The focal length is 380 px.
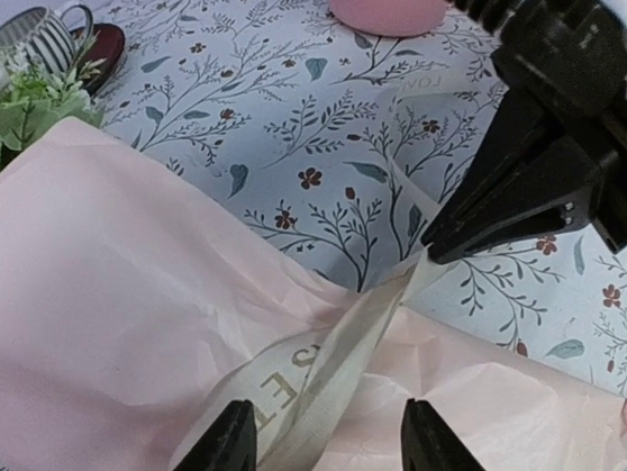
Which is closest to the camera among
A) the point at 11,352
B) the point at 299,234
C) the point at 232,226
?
the point at 11,352

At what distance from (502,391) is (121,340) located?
14.4cm

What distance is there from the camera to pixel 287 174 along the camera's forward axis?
0.846 feet

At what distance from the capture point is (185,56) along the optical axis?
0.330 m

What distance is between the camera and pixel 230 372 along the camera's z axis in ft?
0.353

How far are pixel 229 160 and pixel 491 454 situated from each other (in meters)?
0.240

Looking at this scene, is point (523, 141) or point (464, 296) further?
point (464, 296)

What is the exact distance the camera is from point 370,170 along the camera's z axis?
0.258 m

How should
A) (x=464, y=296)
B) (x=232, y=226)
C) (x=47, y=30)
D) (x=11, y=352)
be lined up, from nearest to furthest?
(x=11, y=352), (x=232, y=226), (x=464, y=296), (x=47, y=30)

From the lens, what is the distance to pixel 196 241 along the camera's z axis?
0.470ft

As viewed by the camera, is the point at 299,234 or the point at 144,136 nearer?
the point at 299,234

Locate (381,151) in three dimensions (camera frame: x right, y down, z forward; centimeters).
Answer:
(4.8, -6.0, 26.5)

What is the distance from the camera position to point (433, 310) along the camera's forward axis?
210mm

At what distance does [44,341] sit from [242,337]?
0.220ft

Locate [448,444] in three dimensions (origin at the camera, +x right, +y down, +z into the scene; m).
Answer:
(0.028, 0.044, 0.069)

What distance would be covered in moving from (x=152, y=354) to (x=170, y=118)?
0.235 metres

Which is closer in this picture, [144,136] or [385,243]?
[385,243]

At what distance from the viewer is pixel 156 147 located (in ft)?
0.900

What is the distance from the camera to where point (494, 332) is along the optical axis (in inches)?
7.95

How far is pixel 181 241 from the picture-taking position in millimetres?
134

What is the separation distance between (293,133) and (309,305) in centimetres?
16.7

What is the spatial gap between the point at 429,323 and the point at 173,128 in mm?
240

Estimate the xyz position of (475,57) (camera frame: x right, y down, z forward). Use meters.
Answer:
(0.156, -0.171, 0.319)
